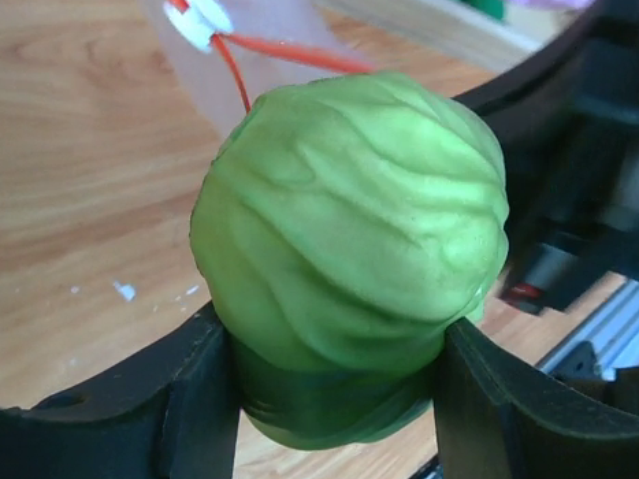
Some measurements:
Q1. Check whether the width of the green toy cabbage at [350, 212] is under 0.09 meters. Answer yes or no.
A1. yes

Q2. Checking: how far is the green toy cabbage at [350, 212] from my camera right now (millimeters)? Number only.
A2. 102

